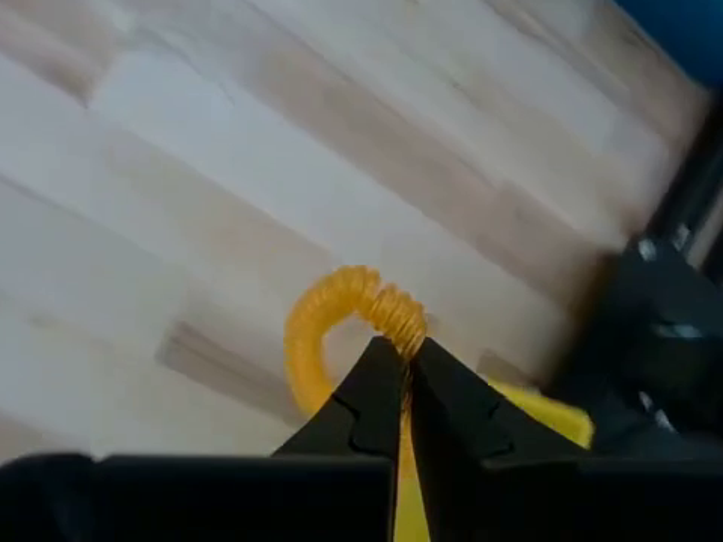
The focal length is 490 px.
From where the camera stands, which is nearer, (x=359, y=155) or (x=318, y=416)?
(x=318, y=416)

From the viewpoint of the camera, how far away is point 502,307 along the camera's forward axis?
0.938 ft

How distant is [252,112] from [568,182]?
7.27 inches

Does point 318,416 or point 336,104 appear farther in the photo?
point 336,104

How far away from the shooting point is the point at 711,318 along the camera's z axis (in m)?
0.30

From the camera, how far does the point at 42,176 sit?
208 mm

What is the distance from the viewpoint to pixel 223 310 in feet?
0.78

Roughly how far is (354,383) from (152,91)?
19.3cm

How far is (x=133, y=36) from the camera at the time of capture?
212 mm

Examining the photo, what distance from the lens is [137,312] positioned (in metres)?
0.23

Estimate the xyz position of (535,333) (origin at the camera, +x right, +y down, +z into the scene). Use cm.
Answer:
(10.5, 3.8, 29.5)

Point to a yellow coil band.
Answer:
(344, 319)

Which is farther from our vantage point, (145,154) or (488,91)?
(488,91)

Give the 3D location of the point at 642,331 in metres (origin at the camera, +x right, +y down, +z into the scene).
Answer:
(0.154, 0.034, 0.269)

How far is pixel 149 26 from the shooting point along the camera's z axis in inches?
8.40

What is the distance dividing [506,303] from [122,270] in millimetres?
206

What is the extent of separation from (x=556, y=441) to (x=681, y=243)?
293 mm

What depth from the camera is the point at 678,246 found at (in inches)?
11.67
